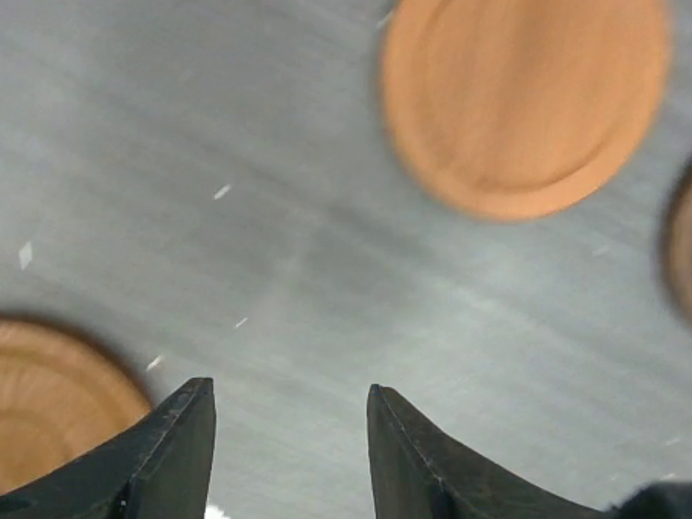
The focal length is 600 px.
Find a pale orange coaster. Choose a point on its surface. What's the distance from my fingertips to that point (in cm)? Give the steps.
Where the fingertips would meet: pixel (288, 393), depth ≈ 14.9 cm
Pale orange coaster: pixel (528, 60), depth ≈ 18.4 cm
Ahead = object depth - fingertip depth = 18.4 - 14.9 = 3.5 cm
Right of the fingertips ≈ 7.3 cm
Down from the fingertips ≈ -9.8 cm
Total distance = √(ahead² + right² + down²) = √(3.5² + 7.3² + (-9.8)²) = 12.7 cm
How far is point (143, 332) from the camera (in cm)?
21.3
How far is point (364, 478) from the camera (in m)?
0.237
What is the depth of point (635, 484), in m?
0.244
